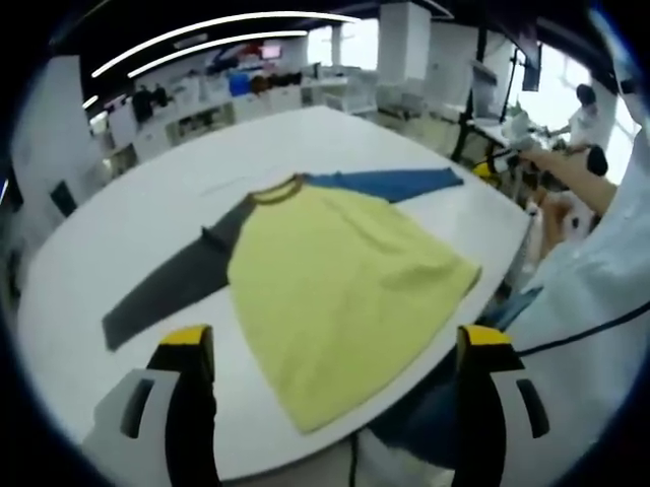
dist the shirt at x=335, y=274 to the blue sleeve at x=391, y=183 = 29 centimetres.
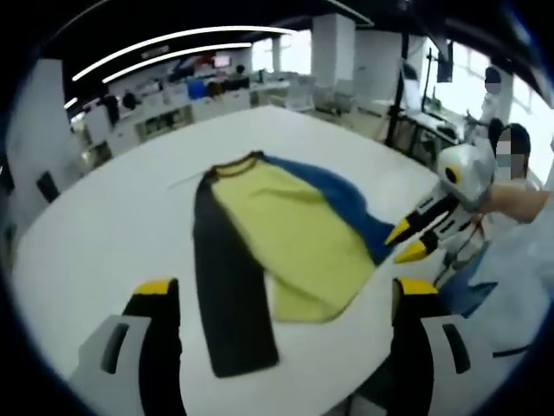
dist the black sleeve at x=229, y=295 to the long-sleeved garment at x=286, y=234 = 14 centimetres.
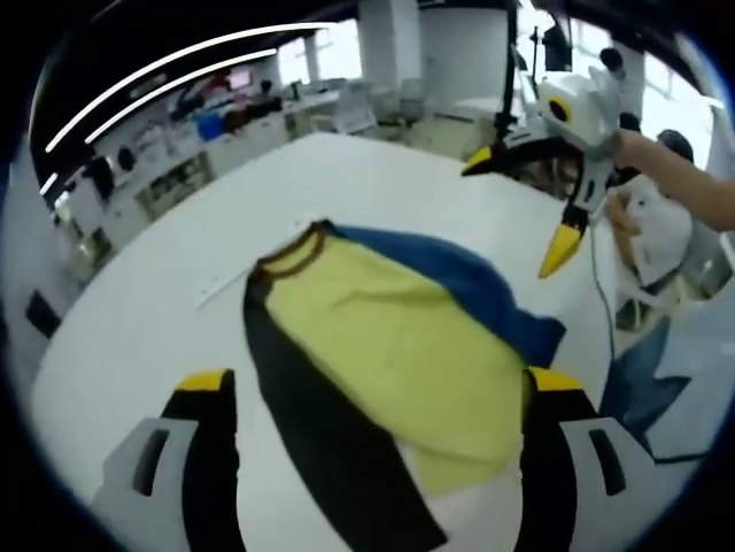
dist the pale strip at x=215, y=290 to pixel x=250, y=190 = 38 centimetres.
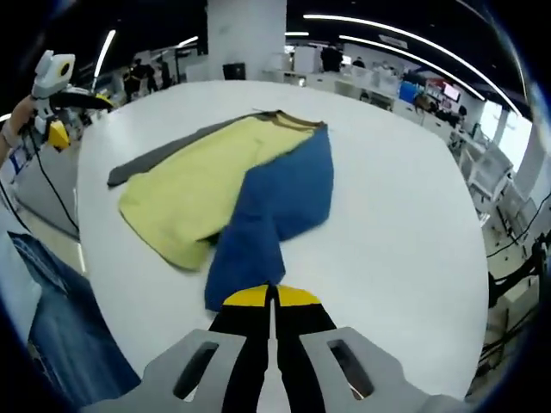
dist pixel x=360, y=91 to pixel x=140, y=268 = 483 centimetres.
